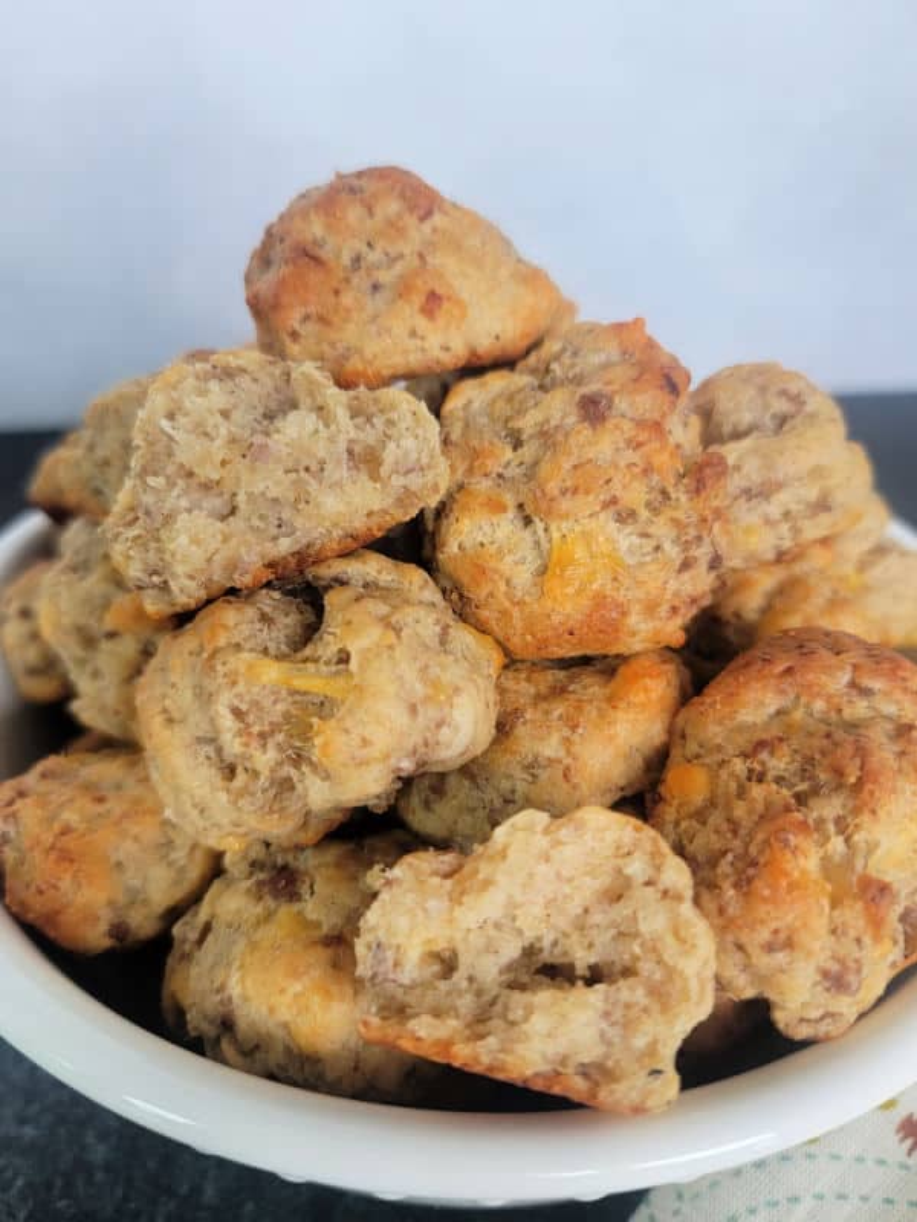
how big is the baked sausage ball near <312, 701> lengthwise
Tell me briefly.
4.5 centimeters.
